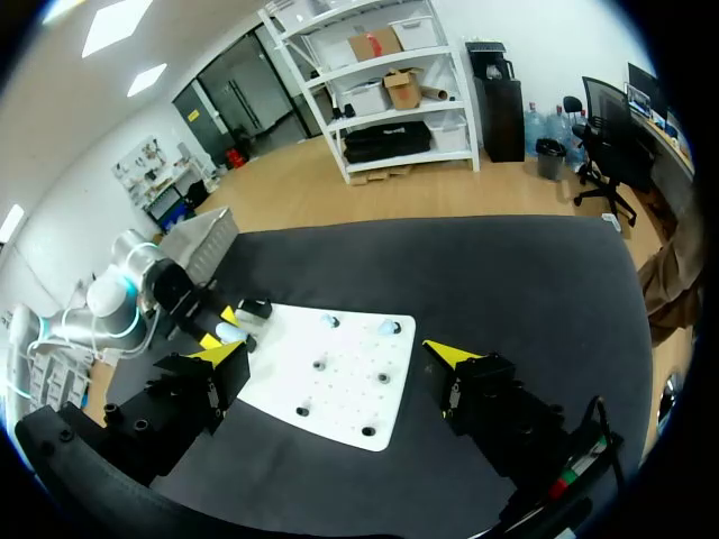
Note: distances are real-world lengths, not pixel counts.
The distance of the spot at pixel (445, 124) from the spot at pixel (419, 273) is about 169.5 cm.
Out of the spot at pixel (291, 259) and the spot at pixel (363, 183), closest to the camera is the spot at pixel (291, 259).
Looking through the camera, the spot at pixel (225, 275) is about 48.9 cm away.
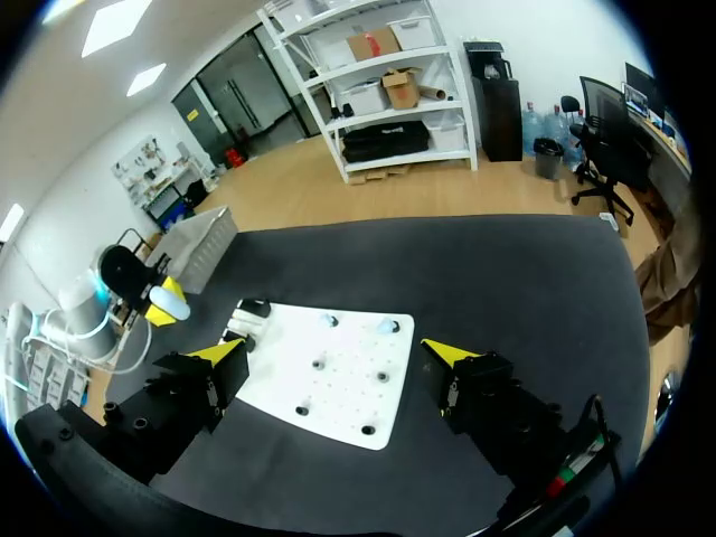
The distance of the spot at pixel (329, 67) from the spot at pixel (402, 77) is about 73.7 cm.
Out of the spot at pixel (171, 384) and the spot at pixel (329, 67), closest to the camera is the spot at pixel (171, 384).
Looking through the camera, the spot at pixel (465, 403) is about 6.2 cm away.
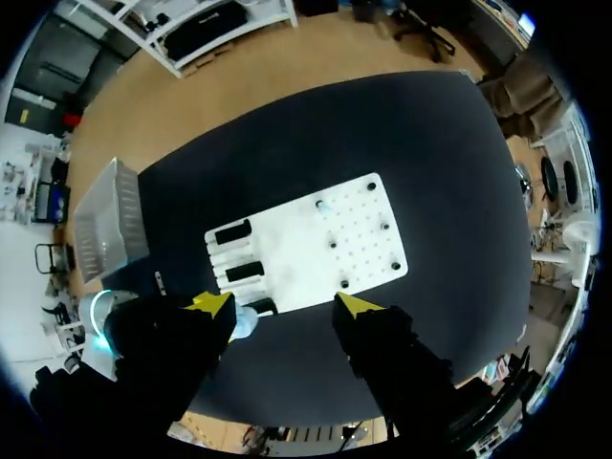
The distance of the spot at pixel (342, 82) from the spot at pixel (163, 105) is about 178.5 cm.
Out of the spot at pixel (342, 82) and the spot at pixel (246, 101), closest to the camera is the spot at pixel (342, 82).
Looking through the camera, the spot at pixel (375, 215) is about 27.7 cm away.
